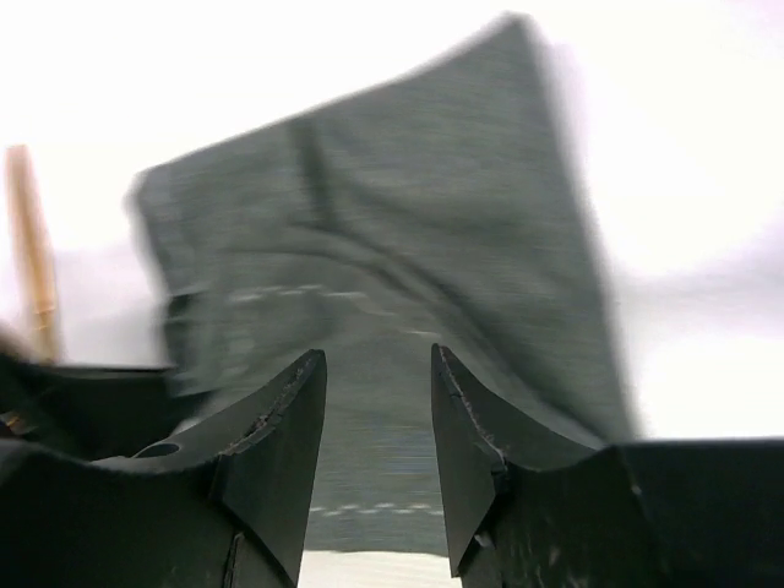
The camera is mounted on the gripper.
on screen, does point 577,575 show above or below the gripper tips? below
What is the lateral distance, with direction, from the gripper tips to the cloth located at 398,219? right: 0.8 cm
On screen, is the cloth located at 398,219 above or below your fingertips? above
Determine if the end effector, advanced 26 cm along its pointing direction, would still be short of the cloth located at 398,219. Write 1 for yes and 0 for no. 0
